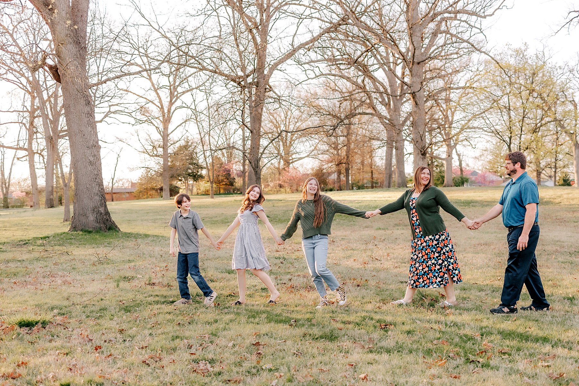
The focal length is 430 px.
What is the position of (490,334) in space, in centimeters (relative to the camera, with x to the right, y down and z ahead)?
(227, 161, 487)

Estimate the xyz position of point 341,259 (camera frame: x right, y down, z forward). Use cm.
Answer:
(127, 161, 1046)

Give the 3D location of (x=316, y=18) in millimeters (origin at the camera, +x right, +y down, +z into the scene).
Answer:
(804, -5259, 12852)

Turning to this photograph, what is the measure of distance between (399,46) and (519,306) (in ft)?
38.0

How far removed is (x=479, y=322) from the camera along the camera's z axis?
209 inches

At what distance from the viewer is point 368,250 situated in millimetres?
11660

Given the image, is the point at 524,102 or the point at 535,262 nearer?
the point at 535,262

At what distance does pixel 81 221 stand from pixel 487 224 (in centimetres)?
1559

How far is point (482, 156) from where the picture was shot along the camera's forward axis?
142 feet

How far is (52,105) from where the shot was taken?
29.1 metres

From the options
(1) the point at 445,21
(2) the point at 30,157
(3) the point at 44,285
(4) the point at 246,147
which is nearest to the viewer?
(3) the point at 44,285

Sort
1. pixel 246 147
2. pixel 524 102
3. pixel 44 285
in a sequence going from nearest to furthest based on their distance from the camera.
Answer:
pixel 44 285, pixel 246 147, pixel 524 102

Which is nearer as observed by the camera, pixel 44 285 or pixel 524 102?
pixel 44 285

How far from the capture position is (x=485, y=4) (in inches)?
498

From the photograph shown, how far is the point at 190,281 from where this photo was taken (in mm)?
8133

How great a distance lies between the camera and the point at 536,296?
230 inches

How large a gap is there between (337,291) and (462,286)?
2561 millimetres

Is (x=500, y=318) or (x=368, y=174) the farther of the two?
(x=368, y=174)

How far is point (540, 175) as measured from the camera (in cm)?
4593

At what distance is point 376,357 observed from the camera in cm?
422

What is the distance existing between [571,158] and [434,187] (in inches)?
1881

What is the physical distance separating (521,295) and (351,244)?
246 inches

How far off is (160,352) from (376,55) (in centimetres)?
1362
